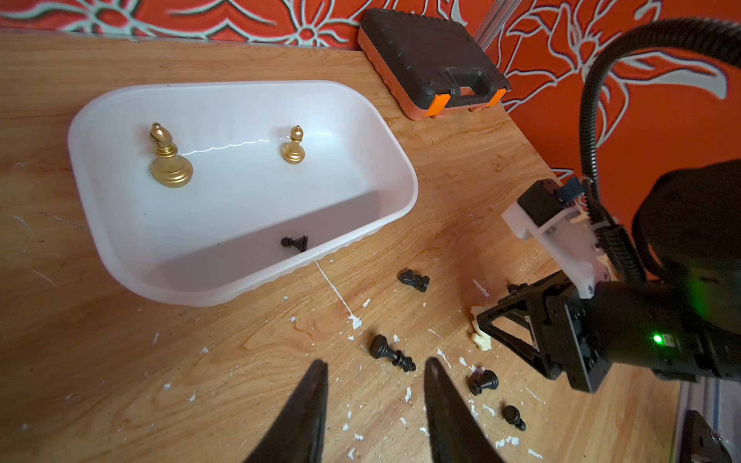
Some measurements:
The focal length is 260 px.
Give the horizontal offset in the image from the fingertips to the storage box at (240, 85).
Left: 11.8 centimeters
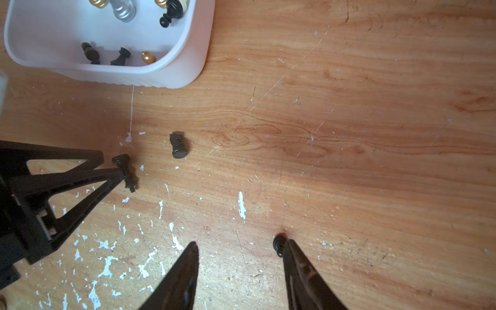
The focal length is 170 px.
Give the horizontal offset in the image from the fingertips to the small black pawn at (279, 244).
Right: 3.6 centimeters
